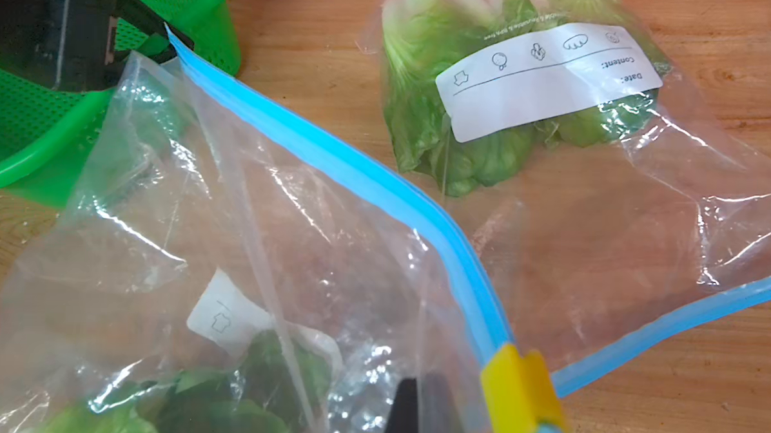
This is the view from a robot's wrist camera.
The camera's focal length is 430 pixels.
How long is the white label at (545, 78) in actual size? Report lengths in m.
It comes to about 0.146 m.
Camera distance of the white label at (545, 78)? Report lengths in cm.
Roughly 28.6 cm.
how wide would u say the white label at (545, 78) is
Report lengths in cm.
About 5.8 cm across.
